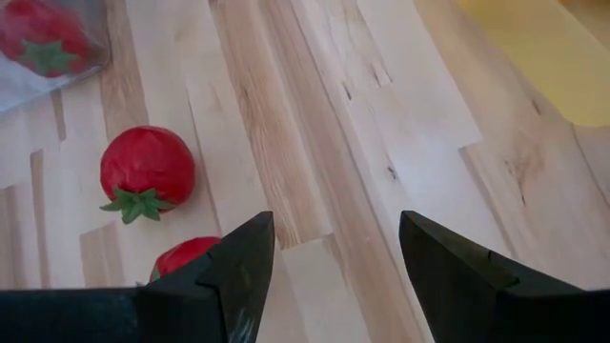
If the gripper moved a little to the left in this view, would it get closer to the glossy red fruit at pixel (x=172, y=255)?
Yes.
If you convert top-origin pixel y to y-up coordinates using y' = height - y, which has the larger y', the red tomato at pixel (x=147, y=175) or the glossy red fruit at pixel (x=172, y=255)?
The red tomato.
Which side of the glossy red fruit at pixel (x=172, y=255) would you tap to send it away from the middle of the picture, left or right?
Right.
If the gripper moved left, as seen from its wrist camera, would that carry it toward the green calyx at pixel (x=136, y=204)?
Yes.
